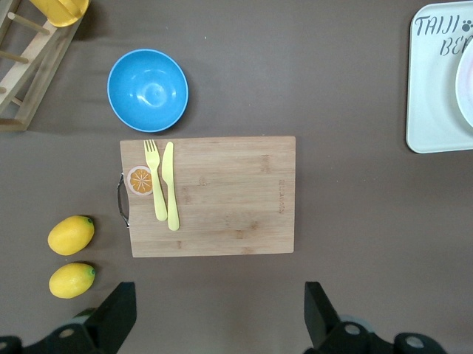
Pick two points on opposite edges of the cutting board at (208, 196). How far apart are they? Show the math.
Physical span ≈ 32.5 cm
Edge pixels: (127, 199), (294, 194)
Span in pixels = √((294 - 127)² + (199 - 194)²) = 167 px
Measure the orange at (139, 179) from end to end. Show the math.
Physical span ≈ 5.6 cm
Edge pixels: (139, 166), (139, 195)
Span in pixels = 195 - 166 = 29 px
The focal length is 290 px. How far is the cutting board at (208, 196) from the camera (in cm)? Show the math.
Depth = focal length × physical span / span in pixels = 290 × 32.5 / 167 = 56.4 cm
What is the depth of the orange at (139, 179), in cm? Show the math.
Depth = focal length × physical span / span in pixels = 290 × 5.6 / 29 = 56.0 cm
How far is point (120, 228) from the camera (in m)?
0.580
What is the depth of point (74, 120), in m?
0.535
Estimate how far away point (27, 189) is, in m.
0.558
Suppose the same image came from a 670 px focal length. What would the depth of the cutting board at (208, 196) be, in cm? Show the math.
Depth = focal length × physical span / span in pixels = 670 × 32.5 / 167 = 130.4 cm
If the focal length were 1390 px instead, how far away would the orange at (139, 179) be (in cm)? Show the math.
Depth = focal length × physical span / span in pixels = 1390 × 5.6 / 29 = 268.4 cm
